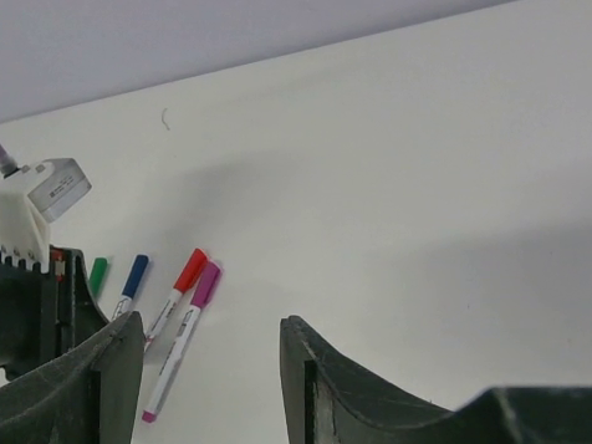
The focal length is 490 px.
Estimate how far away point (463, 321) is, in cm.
33.7
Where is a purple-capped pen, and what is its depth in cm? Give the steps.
Location: (203, 292)
Edges: (148, 422), (216, 263)
Size in the image = sqrt((216 - 148)^2 + (422 - 263)^2) = 173 px
Real size ≈ 14.1 cm
Distance from the camera = focal length * real size / size in the image = 490 * 14.1 / 173 = 39.9 cm
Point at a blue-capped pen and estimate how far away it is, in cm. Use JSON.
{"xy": [139, 265], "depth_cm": 45.1}
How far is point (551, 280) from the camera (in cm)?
32.8
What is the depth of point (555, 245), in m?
0.337
